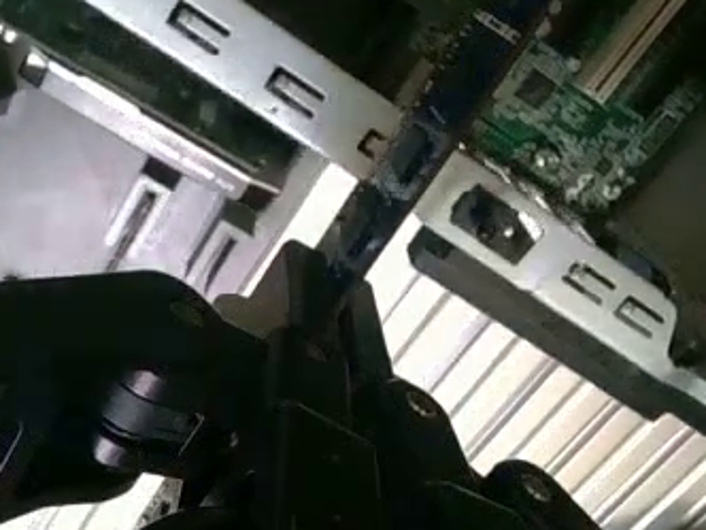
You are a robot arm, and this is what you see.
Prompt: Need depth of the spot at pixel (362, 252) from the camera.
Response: Depth: 0.149 meters.

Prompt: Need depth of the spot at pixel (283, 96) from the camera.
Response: Depth: 0.167 meters.

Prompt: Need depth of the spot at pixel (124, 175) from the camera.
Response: Depth: 0.339 meters.

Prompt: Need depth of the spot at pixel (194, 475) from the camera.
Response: Depth: 0.107 meters.

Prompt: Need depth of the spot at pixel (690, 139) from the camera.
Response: Depth: 0.330 meters.

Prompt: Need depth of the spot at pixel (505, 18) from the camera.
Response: Depth: 0.138 meters.

